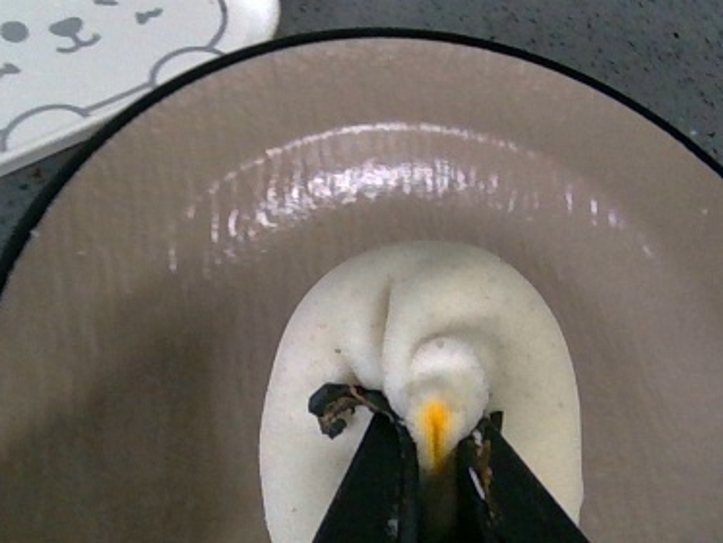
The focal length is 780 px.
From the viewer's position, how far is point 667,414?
207mm

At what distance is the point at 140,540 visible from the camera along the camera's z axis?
16.5 cm

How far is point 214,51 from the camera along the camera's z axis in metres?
0.278

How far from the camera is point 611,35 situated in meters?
0.315

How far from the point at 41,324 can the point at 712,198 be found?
181mm

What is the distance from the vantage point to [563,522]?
7.8 cm

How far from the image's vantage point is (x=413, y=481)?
83 millimetres

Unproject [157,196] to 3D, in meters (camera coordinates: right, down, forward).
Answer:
(-0.052, -0.019, 0.197)

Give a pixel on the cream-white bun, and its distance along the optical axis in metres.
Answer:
(371, 353), 0.103 metres

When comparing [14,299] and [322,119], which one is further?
[322,119]

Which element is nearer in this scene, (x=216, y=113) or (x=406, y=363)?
(x=406, y=363)

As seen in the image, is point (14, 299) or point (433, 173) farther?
point (433, 173)

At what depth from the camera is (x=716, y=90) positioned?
1.023ft

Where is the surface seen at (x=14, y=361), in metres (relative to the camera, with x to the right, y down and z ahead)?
(-0.074, 0.019, 0.164)

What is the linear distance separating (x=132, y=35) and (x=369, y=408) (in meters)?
0.221

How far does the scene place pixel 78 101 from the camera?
258mm

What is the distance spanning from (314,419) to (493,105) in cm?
14.9

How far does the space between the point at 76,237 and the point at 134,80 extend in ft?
0.336
